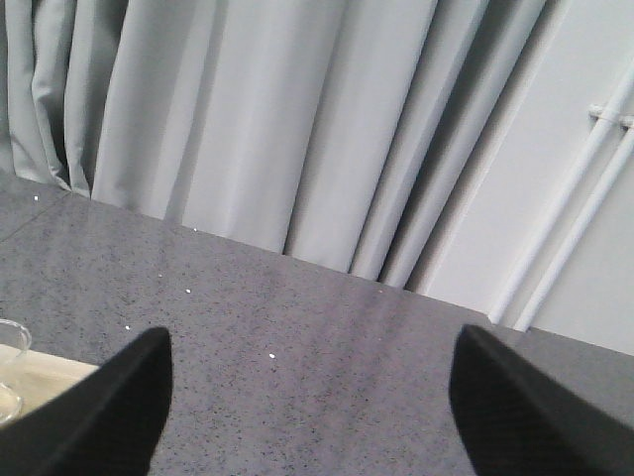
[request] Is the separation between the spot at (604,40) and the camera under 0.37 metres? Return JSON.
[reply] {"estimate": false}
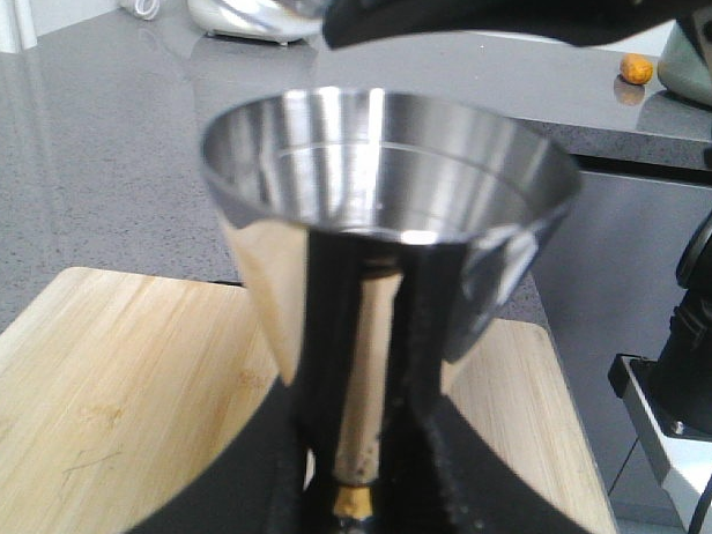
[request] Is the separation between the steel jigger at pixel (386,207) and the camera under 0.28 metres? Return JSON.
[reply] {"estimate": true}
